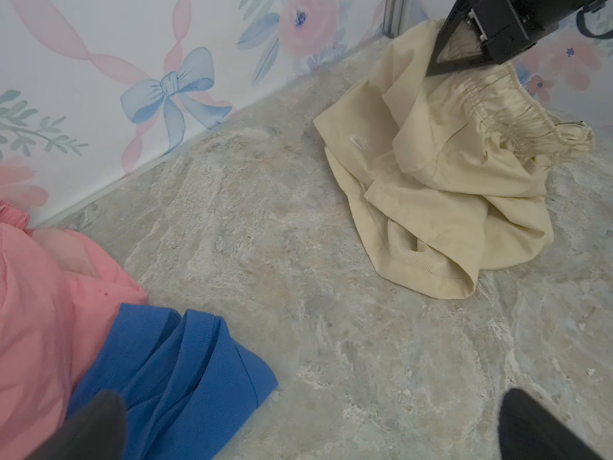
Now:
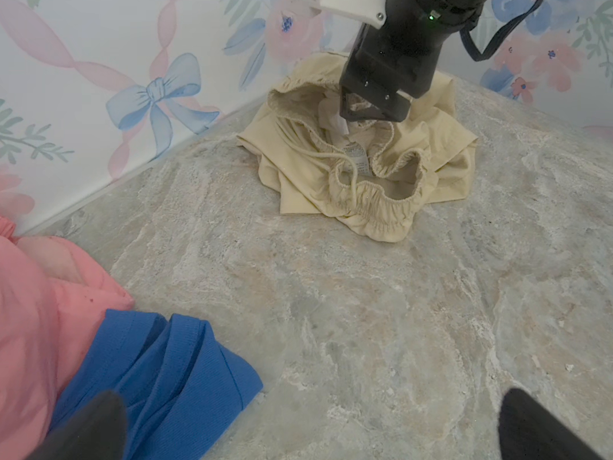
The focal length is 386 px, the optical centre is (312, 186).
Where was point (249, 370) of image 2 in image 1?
[264, 368]
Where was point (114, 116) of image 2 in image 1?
[128, 110]
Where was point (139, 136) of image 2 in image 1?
[152, 130]
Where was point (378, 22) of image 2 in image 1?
moved
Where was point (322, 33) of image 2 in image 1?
[335, 28]
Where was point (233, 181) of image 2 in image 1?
[246, 177]
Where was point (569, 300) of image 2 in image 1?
[590, 303]
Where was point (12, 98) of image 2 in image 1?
[27, 90]
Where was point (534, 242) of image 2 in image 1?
[552, 243]
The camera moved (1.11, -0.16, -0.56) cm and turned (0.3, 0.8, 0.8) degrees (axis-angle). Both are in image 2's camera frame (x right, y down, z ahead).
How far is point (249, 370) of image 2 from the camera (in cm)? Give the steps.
Match in image 1: (264, 368)
Lens distortion: small, but non-square pixels can throw off triangulation
Depth by eye ≈ 34.5 cm
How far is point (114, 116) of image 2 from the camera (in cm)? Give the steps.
Match in image 1: (128, 110)
Lens distortion: small
Without the rotation = (128, 110) rotated by (-0.3, -0.8, -0.8) degrees = (120, 114)
Parallax in x = 120 - 114 = 6 px, too small to triangulate
Depth by eye ≈ 50.8 cm
